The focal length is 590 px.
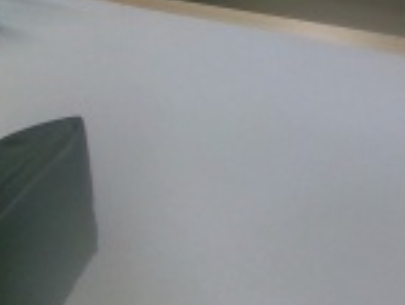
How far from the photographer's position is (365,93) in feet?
1.306

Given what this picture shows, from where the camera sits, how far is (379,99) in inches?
15.28

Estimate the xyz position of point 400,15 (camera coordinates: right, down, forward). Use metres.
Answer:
(0.526, -0.365, 1.489)

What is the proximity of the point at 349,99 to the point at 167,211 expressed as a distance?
0.524 feet

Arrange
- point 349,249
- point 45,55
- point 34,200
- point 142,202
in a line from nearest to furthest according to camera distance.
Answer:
1. point 34,200
2. point 349,249
3. point 142,202
4. point 45,55

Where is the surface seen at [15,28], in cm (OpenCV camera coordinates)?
(-16.5, -11.3, 56.5)

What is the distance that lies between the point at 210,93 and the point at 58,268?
33.7 cm

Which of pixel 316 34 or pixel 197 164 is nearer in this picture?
pixel 197 164

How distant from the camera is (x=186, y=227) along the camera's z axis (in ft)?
0.945

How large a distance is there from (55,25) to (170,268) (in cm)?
36.6

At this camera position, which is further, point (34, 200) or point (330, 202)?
point (330, 202)

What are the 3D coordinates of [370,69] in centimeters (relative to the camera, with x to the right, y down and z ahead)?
(12.9, -6.3, 43.5)

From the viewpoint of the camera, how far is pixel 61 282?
0.282 ft

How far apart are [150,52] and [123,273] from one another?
0.856 ft

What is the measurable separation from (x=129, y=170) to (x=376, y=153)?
0.138m

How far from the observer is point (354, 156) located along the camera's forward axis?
33.0cm

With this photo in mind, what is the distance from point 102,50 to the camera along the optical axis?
50.7 cm

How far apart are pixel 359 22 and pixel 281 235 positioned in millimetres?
1406

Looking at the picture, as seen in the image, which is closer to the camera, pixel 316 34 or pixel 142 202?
pixel 142 202

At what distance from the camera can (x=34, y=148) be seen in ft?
0.274

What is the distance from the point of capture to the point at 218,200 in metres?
0.304

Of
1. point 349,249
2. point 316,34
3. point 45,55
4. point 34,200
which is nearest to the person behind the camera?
point 34,200

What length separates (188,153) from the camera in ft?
1.140
